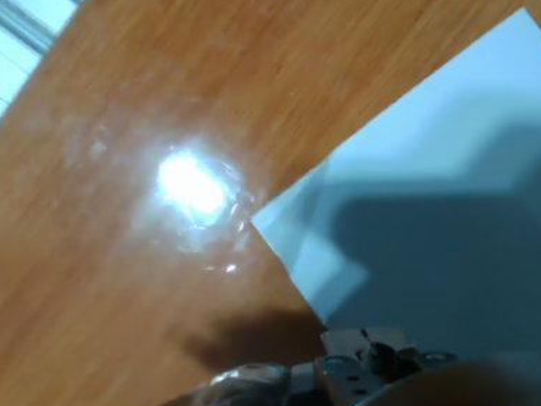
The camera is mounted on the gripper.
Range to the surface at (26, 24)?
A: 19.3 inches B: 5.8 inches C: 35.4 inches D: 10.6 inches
D: 10.6 inches

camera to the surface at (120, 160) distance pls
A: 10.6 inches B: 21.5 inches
A: 10.6 inches

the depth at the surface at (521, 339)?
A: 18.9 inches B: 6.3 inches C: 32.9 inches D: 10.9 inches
D: 10.9 inches

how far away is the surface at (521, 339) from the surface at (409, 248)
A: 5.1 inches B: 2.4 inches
B: 2.4 inches

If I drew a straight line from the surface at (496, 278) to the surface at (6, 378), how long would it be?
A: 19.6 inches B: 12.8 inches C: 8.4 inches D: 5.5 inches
C: 8.4 inches

